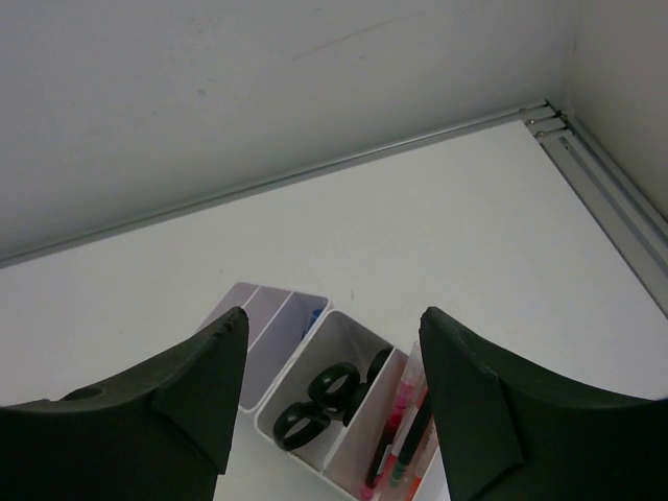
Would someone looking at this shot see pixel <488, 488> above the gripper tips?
no
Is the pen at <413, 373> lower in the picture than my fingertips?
yes
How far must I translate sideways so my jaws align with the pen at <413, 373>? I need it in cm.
right by 5.2
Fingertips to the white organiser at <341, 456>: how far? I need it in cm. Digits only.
14.7
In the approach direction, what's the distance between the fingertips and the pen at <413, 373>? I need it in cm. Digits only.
4.0
